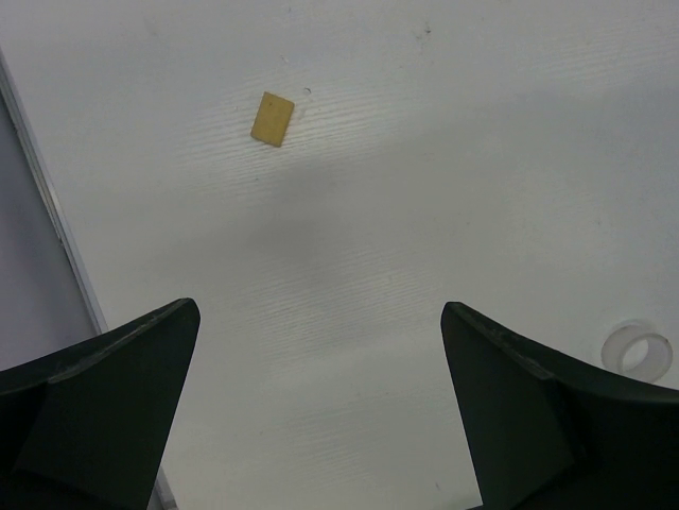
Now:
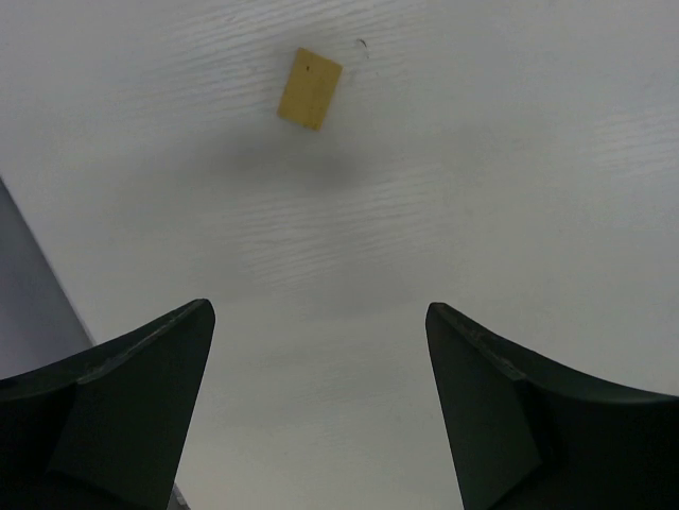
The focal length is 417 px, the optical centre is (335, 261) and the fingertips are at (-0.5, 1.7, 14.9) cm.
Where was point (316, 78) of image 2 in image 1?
[276, 110]
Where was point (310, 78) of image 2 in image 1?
[272, 110]
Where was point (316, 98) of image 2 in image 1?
[277, 124]
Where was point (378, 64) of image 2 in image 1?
[320, 103]
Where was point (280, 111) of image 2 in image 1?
[252, 133]
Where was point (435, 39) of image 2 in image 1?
[358, 87]
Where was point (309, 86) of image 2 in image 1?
[271, 116]
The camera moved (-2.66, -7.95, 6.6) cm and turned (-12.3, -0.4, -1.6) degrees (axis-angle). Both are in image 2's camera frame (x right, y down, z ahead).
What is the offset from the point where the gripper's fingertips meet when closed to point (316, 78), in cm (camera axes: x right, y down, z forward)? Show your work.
Same point in image 1: (276, 110)
Lens distortion: small
Without the rotation = (276, 110) rotated by (12.3, 0.4, 1.6) degrees = (279, -3)
Parallax in y = -3 - 78 = -81 px
Pixels from centre = -3 - 261 = -264 px
Depth = (focal length * move down - pixels from centre * move ahead) / parallax = (417 * (-7.95) - (-264) * 6.6) / (-81) = (-3315.15 - (-1742.4)) / (-81) = -1572.75 / (-81) = 19.4 cm
Right of the camera = (x - centre x) * depth / focal length = (316 - 335) * 19.4 / 417 = -0.9 cm
Down from the camera = (y - centre y) * depth / focal length = (78 - 261) * 19.4 / 417 = -8.5 cm
Offset = (right, down, depth) - fingertips = (-0.9, -8.5, 19.4) - (-0.5, 1.7, 14.9) = (-0.4, -10.2, 4.5) cm
Between the fingers? no
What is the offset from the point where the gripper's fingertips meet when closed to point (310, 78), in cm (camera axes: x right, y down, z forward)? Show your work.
Same point in image 1: (272, 110)
Lens distortion: small
Without the rotation = (272, 110) rotated by (12.3, 0.4, 1.6) degrees = (274, -3)
Parallax in y = -3 - 78 = -81 px
Pixels from centre = -3 - 261 = -264 px
Depth = (focal length * move down - pixels from centre * move ahead) / parallax = (417 * (-7.95) - (-264) * 6.6) / (-81) = (-3315.15 - (-1742.4)) / (-81) = -1572.75 / (-81) = 19.4 cm
Right of the camera = (x - centre x) * depth / focal length = (310 - 335) * 19.4 / 417 = -1.2 cm
Down from the camera = (y - centre y) * depth / focal length = (78 - 261) * 19.4 / 417 = -8.5 cm
Offset = (right, down, depth) - fingertips = (-1.2, -8.5, 19.4) - (-0.5, 1.7, 14.9) = (-0.7, -10.2, 4.5) cm
Between the fingers? no
